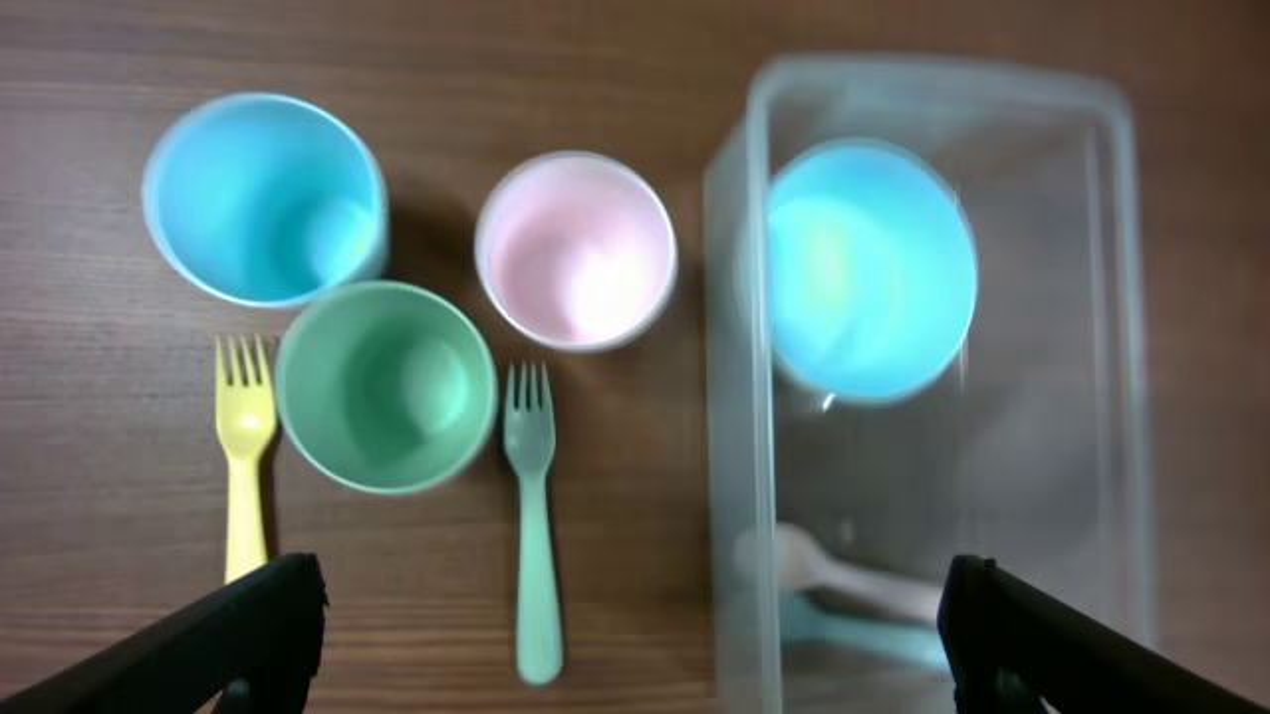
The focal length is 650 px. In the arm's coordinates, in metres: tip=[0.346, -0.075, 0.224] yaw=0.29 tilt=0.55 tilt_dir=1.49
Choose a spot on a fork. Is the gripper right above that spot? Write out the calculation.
Fork: at (526, 409)
Where the gripper would land: (531, 450)
Offset right in the picture: about -0.003 m
Offset up in the picture: about 0.020 m
Picture right, in the arm's axes = (cos(yaw), sin(yaw)) = (cos(0.29), sin(0.29)) = (0.958, 0.286)
Picture up, in the arm's axes = (-sin(yaw), cos(yaw)) = (-0.286, 0.958)
Move = offset right * picture right + offset up * picture up = -0.003 * (0.958, 0.286) + 0.020 * (-0.286, 0.958) = (-0.009, 0.018) m
Target = tip + move = (0.346, -0.075) + (-0.009, 0.018) = (0.337, -0.057) m
Length of the move = sqrt((-0.009)^2 + 0.018^2) = 0.02012 m
Lined up (within 0.02 m)? 0.02012 >= 0.02, so no
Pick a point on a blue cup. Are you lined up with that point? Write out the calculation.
Blue cup: at (262, 185)
Where the gripper would land: (531, 450)
Offset right in the picture: about -0.119 m
Offset up in the picture: about 0.117 m
Picture right, in the arm's axes = (cos(yaw), sin(yaw)) = (cos(0.29), sin(0.29)) = (0.958, 0.286)
Picture up, in the arm's axes = (-sin(yaw), cos(yaw)) = (-0.286, 0.958)
Move = offset right * picture right + offset up * picture up = -0.119 * (0.958, 0.286) + 0.117 * (-0.286, 0.958) = (-0.147, 0.078) m
Target = tip + move = (0.346, -0.075) + (-0.147, 0.078) = (0.199, 0.003) m
Length of the move = sqrt((-0.147)^2 + 0.078^2) = 0.166 m
Lined up (within 0.02 m)? 0.166 >= 0.02, so no
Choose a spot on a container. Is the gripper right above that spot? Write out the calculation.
Container: at (995, 469)
Where the gripper would land: (531, 450)
Offset right in the picture: about 0.277 m
Offset up in the picture: about -0.016 m
Picture right, in the arm's axes = (cos(yaw), sin(yaw)) = (cos(0.29), sin(0.29)) = (0.958, 0.286)
Picture up, in the arm's axes = (-sin(yaw), cos(yaw)) = (-0.286, 0.958)
Move = offset right * picture right + offset up * picture up = 0.277 * (0.958, 0.286) + (-0.016) * (-0.286, 0.958) = (0.270, 0.064) m
Target = tip + move = (0.346, -0.075) + (0.270, 0.064) = (0.616, -0.011) m
Length of the move = sqrt(0.270^2 + 0.064^2) = 0.277 m
Lined up (within 0.02 m)? 0.277 >= 0.02, so no
